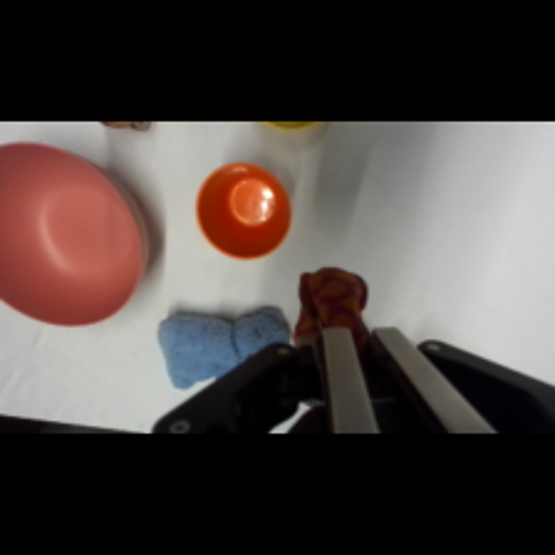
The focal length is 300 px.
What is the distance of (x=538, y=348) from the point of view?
0.36 metres

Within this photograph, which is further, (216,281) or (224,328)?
(216,281)

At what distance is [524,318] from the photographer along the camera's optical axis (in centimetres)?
34.9

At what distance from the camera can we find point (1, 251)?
0.989 ft

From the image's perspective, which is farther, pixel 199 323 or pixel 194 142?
pixel 199 323

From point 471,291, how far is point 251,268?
0.25 meters

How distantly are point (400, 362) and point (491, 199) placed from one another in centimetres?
30.1

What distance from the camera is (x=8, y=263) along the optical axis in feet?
1.00

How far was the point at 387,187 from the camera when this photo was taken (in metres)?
0.31

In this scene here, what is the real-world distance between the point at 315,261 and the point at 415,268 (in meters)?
0.11

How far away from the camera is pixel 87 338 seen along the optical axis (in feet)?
1.23

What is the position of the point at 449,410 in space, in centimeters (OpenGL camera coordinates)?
(4.1, -3.1, -7.3)

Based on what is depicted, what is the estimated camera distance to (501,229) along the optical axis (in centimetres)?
31.7

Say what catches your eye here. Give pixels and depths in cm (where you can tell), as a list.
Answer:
- pink bowl (65, 231): 32.8 cm
- orange cup (244, 209): 31.5 cm
- red ball (330, 298)

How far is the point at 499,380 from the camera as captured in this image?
8.7 centimetres

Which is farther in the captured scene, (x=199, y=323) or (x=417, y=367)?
(x=199, y=323)

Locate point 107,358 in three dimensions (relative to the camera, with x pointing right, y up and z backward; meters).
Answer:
(-0.219, -0.099, -0.385)

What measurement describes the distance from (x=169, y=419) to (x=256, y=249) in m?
0.20
